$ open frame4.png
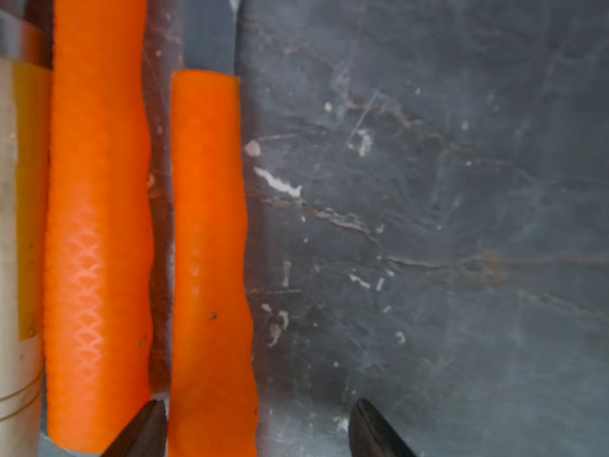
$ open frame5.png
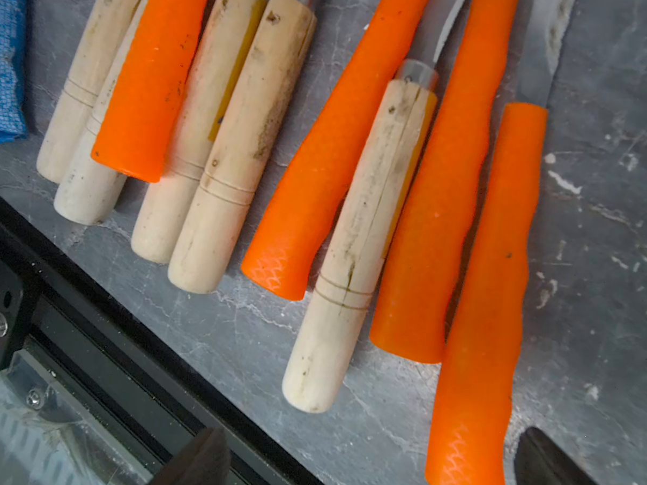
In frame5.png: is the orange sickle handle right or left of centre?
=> right
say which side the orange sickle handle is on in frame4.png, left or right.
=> left
